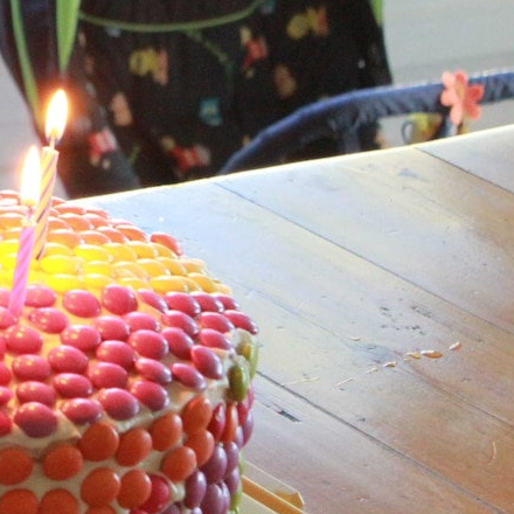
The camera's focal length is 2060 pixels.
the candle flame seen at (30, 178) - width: 0.8 cm
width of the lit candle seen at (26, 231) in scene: 0.5 cm
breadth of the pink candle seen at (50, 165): 0.5 cm
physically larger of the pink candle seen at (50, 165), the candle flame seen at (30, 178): the pink candle
